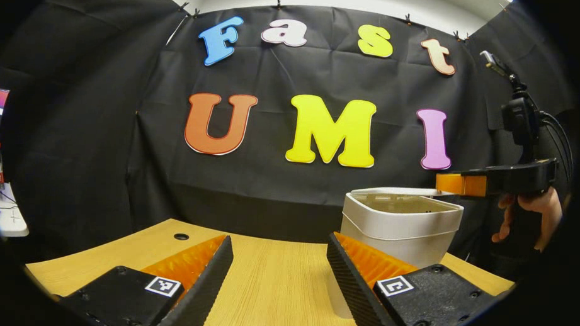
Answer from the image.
The scene depth at the bin seen at (x=407, y=224) is 21.1 cm.
The scene depth at the pale wood-grain desk seen at (x=274, y=294) is 34.2 cm.
The scene depth at the spot at (x=142, y=151) is 65.9 cm.
The scene depth at the spot at (x=179, y=171) is 67.8 cm.
